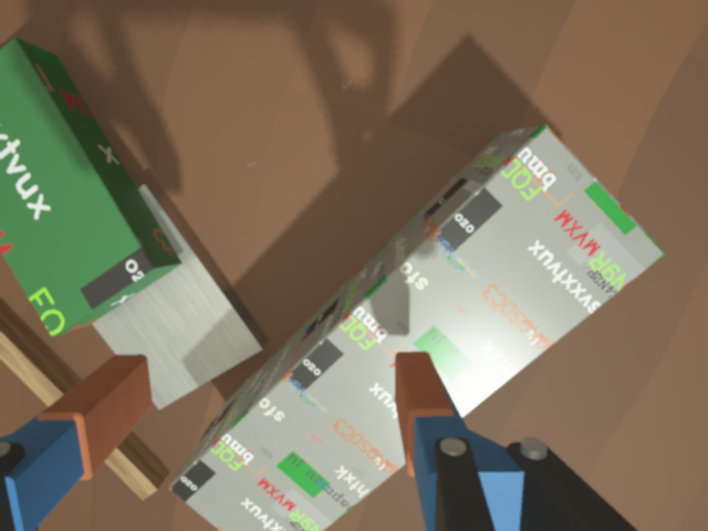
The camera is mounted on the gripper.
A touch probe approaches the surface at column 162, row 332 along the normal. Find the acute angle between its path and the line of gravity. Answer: 0°
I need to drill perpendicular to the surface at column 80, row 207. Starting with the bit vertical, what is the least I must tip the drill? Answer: 9°
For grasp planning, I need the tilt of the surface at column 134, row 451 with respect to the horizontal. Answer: 90°
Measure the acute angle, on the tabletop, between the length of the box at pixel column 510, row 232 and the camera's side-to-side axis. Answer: 46°
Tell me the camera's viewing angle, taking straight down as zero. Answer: 15°
